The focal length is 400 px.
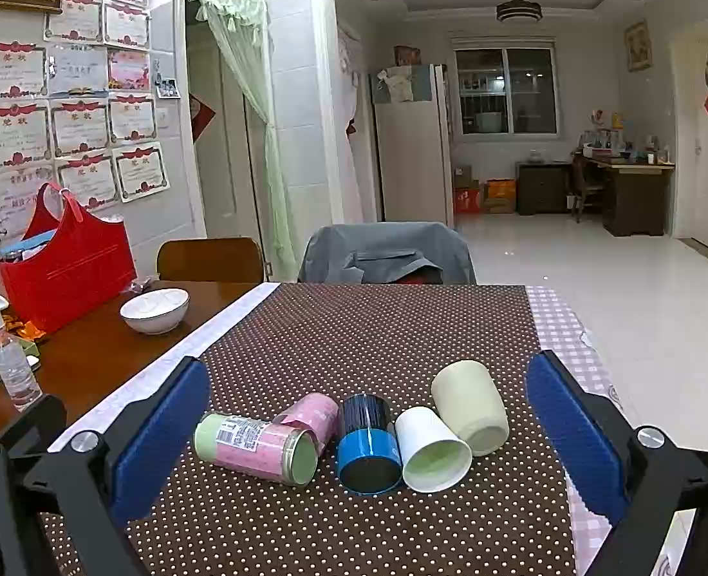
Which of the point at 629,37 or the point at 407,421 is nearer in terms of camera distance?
the point at 407,421

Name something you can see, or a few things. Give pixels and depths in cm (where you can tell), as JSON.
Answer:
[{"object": "brown dotted tablecloth", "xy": [366, 556], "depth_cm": 31.3}, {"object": "cream cup", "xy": [470, 406], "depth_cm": 41.5}, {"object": "blue-banded dark cup", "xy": [367, 445], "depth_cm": 38.3}, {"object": "white cup", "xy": [432, 448]}, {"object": "red bag", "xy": [67, 267], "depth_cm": 86.8}, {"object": "pink-and-green labelled cup", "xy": [255, 448], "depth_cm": 39.0}]

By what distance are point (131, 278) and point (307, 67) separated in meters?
1.885

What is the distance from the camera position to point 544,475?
36.6 centimetres

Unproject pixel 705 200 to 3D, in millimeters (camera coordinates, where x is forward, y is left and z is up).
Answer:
(2583, -3317, 720)

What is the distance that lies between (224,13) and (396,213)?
2.776 metres

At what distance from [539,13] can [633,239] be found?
7.796 feet

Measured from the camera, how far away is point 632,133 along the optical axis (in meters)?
3.658

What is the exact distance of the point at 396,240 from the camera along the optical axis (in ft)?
3.864

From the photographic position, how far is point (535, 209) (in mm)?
4398

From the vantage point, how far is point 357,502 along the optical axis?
0.381 meters

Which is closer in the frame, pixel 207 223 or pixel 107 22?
pixel 107 22

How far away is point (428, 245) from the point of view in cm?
114.2

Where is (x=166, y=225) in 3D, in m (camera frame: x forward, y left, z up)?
(1.562, 0.808, 0.251)

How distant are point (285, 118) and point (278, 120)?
0.052m

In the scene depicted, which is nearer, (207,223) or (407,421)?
(407,421)

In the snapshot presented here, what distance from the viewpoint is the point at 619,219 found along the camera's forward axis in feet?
10.602

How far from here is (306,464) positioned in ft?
1.325
